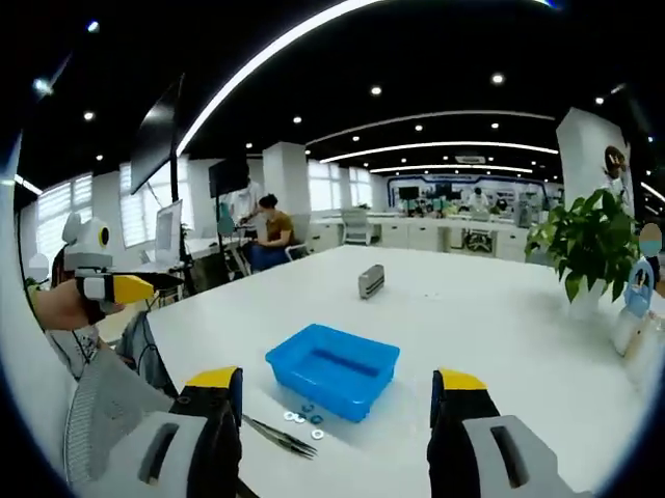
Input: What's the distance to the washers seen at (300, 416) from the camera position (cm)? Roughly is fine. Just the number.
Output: 24
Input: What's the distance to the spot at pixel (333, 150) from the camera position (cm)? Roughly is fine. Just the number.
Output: 515
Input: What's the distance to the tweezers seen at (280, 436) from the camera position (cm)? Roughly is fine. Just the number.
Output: 20
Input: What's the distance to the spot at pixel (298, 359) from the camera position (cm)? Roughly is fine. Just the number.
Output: 34
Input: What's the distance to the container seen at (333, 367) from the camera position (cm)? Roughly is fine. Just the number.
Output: 33
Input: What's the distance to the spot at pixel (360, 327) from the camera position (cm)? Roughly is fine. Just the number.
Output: 45
